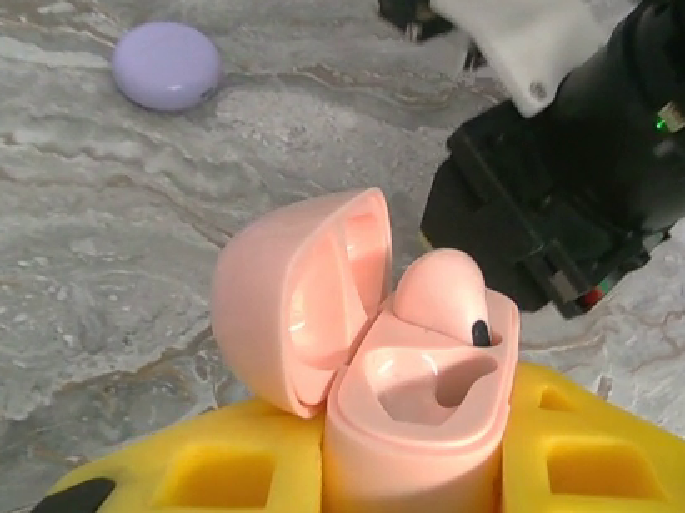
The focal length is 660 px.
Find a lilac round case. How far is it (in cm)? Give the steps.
Pixel: (167, 65)
Edges: (112, 66), (220, 66)
Apparent span = 220 − 112 = 108 px
Real span ≈ 4.8 cm
Distance = focal length × real span ÷ apparent span = 660 × 4.8 ÷ 108 = 29.3 cm
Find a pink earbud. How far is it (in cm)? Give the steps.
Pixel: (442, 292)
Edges: (404, 276), (485, 305)
Apparent span = √((485 − 404)² + (305 − 276)²) = 86 px
Real span ≈ 1.2 cm
Distance = focal length × real span ÷ apparent span = 660 × 1.2 ÷ 86 = 9.2 cm
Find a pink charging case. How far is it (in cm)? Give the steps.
Pixel: (315, 332)
Edges: (239, 378), (512, 378)
Apparent span = 512 − 239 = 273 px
Real span ≈ 3.1 cm
Distance = focal length × real span ÷ apparent span = 660 × 3.1 ÷ 273 = 7.5 cm
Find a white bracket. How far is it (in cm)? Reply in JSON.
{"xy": [534, 29], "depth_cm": 21.3}
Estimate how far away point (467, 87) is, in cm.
37.5
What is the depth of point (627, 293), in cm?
31.5
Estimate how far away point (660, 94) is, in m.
0.166
